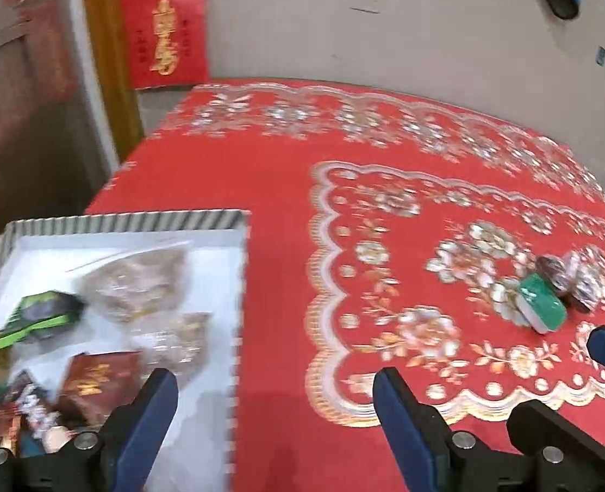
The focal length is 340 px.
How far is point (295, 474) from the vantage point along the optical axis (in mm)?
150

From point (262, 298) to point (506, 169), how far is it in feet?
1.369

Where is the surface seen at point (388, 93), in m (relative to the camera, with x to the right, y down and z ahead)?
(0.167, -0.292, 0.579)

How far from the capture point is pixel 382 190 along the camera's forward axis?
1.114 feet

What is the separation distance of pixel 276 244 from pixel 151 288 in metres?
0.112

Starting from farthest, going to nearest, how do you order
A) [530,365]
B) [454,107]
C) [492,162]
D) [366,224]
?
[454,107]
[492,162]
[366,224]
[530,365]

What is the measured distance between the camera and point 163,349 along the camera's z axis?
0.163 meters

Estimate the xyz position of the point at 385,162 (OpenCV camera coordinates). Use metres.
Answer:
(0.098, -0.100, 0.383)

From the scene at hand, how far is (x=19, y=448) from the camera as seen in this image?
0.103m

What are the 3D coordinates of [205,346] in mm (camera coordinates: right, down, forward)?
(-57, 59, 187)

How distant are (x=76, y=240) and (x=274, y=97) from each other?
386 millimetres

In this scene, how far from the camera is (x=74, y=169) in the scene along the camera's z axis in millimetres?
516

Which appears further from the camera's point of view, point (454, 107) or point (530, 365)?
point (454, 107)

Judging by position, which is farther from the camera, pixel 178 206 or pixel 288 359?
pixel 178 206

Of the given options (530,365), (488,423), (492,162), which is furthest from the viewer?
(492,162)

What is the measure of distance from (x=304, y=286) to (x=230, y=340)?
0.069 metres

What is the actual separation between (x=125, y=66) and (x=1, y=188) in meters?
0.359

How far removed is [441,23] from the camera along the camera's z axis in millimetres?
494

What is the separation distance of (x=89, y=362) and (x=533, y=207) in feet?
1.611

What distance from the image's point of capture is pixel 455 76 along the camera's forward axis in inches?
22.29

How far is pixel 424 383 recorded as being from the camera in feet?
0.636

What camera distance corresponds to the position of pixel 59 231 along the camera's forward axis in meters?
0.228

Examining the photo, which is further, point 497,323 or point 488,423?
point 497,323
